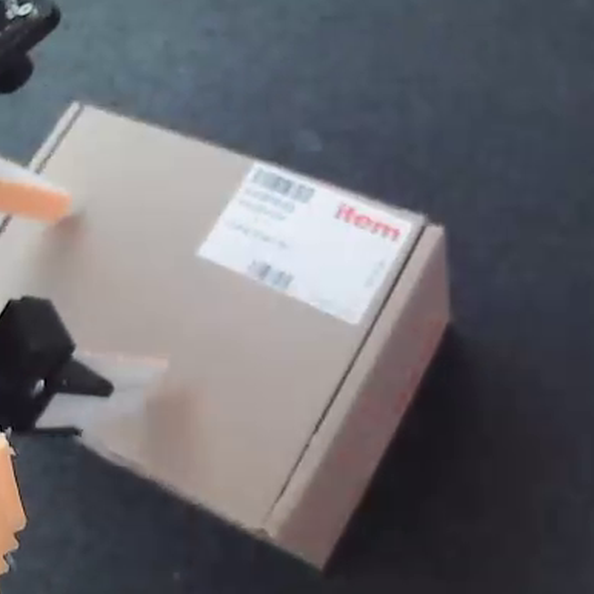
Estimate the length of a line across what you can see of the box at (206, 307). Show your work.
Actual size ≈ 16.6 cm
Opposite edges: (51, 227), (404, 409)
Size in pixels = √((404 - 51)² + (409 - 227)²) = 397 px
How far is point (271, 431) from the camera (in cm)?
28.5
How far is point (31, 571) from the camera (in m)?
0.36
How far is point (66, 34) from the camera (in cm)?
50.8
